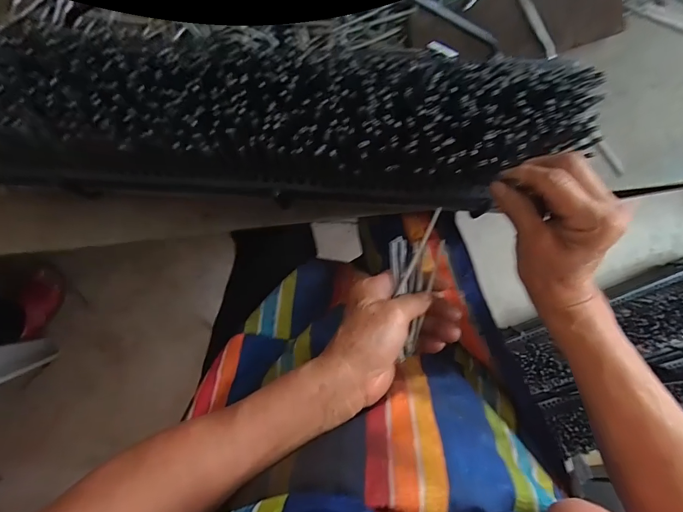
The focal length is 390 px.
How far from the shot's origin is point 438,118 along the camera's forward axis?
342mm

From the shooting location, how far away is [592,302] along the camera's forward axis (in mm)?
301

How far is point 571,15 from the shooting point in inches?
17.60

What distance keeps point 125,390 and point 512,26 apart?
106.1 cm

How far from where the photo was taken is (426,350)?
345 millimetres

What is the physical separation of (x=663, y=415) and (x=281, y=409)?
274 mm

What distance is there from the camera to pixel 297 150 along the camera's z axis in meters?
0.34

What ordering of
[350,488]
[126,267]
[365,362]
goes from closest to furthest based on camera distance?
[350,488], [365,362], [126,267]

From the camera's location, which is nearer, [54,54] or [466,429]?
[466,429]

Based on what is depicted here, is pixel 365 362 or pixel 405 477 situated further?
pixel 365 362

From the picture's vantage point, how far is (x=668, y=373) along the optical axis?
0.88 meters

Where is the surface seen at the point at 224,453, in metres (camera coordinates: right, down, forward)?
(-0.078, 0.131, 0.258)

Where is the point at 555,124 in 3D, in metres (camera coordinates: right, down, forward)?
(0.189, -0.116, 0.344)

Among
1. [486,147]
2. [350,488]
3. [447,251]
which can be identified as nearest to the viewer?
[350,488]

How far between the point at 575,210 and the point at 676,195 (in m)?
0.98

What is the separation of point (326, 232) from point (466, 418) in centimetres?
69.7

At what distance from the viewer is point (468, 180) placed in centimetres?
36.8

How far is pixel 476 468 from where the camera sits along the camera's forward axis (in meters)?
0.26

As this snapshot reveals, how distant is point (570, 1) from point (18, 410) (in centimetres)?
131.4

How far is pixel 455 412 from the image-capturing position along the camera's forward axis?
0.973 feet

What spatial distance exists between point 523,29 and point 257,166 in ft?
1.12

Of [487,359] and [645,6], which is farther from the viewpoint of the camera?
[645,6]

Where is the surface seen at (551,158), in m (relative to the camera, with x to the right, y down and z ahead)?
(0.154, -0.072, 0.286)
